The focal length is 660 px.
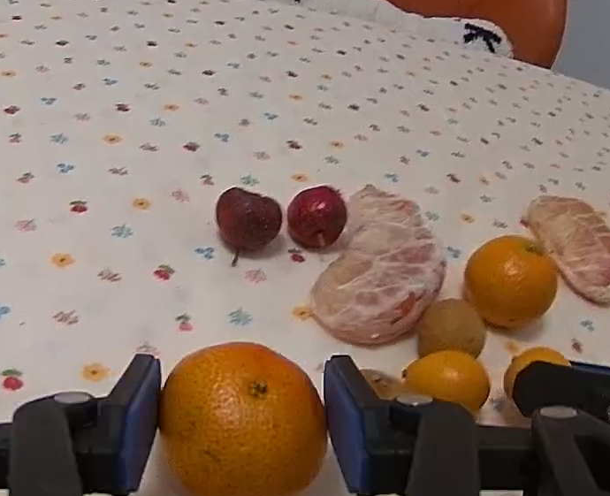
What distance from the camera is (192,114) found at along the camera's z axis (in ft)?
1.070

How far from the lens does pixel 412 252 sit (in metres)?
0.253

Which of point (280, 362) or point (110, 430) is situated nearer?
point (110, 430)

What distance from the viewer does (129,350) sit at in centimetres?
20.1

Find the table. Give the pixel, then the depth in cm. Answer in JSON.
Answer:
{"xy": [75, 118], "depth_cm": 29.3}

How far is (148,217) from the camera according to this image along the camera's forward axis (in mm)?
254

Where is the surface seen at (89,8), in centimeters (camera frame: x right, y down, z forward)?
(-14.1, -15.8, 39.9)

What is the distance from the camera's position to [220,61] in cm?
38.4

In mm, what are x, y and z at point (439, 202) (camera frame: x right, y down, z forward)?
(67, -22, 324)

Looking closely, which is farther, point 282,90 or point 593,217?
point 282,90

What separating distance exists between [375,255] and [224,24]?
255mm

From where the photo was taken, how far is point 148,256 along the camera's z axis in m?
0.237

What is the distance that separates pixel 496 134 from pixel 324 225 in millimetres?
209

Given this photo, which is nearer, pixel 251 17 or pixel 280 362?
pixel 280 362

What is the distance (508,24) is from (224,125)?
56.4 cm

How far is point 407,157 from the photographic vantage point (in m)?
0.354

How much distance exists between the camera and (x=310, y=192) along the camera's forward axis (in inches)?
10.35
